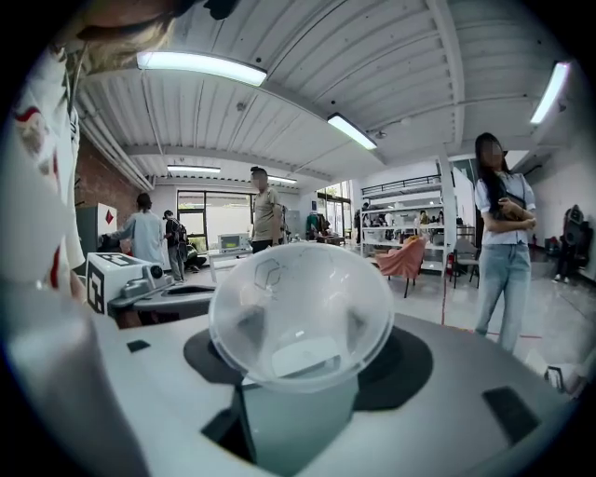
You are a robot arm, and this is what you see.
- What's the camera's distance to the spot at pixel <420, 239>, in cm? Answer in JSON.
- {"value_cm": 160.6}
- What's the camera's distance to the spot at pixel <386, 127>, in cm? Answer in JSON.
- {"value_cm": 181.1}
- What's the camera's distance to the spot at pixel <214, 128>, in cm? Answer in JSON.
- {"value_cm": 184.4}
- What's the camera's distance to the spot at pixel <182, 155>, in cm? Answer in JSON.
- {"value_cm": 210.1}
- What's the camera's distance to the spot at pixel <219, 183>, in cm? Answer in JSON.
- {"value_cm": 421.4}
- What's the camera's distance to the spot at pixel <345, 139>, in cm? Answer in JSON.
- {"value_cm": 253.4}
